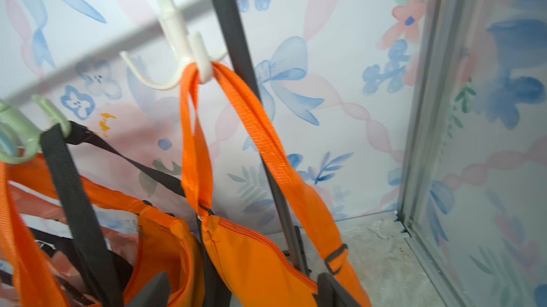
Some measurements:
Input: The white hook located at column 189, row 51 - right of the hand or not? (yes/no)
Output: No.
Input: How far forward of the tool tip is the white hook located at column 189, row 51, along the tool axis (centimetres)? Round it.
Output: 10
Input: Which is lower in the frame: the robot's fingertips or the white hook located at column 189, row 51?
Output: The robot's fingertips.
